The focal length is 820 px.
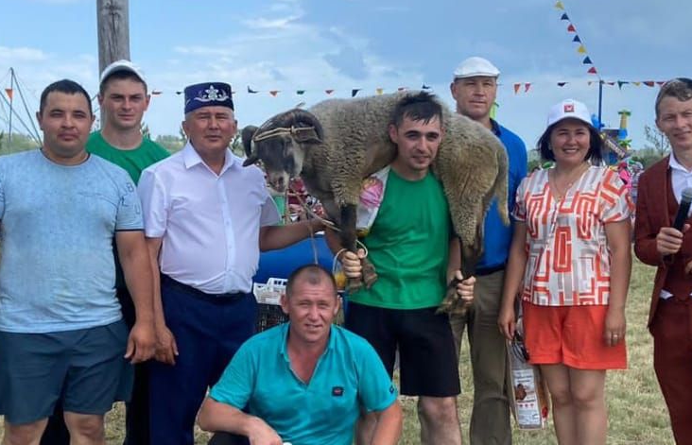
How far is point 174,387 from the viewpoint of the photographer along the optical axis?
147 inches

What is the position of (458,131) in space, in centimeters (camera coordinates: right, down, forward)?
(48, -39, 366)

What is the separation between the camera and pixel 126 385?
142 inches

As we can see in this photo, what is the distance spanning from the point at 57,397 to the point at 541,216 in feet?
7.75

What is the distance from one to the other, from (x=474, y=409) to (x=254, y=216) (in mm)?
1718

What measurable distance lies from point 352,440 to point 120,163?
1704mm

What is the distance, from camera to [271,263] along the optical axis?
236 inches

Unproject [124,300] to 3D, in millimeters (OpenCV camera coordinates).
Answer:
(-1050, 371, 3806)

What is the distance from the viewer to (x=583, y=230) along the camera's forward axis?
3.95m

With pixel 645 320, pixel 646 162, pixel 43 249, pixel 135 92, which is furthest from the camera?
pixel 646 162

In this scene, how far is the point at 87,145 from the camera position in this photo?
390cm

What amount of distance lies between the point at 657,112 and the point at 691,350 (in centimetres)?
105

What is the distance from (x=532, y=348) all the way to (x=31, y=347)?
7.74ft

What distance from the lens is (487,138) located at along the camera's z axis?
3.74 meters

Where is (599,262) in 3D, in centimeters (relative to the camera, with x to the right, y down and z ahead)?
(120, 19, 400)

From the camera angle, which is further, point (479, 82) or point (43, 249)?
point (479, 82)

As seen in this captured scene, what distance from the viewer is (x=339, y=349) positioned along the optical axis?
3421mm

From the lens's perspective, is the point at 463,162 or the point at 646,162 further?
the point at 646,162

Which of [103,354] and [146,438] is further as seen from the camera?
[146,438]

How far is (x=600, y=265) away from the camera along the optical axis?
4005 millimetres

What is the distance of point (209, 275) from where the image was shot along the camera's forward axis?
3.65 metres

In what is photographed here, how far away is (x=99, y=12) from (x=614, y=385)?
479 centimetres

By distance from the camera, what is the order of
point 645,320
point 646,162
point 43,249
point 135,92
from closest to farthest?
point 43,249 → point 135,92 → point 645,320 → point 646,162
